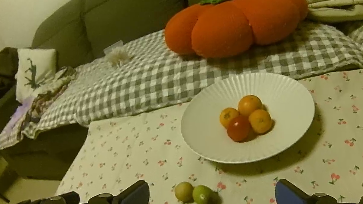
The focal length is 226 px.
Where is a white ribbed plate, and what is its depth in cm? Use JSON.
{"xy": [291, 95], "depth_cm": 35.4}
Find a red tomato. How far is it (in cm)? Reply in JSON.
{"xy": [238, 128], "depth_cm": 32.6}
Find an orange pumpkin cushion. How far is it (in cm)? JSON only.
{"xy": [237, 19], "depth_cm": 40.1}
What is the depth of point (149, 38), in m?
0.831
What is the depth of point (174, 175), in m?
0.343
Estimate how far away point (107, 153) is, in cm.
44.8
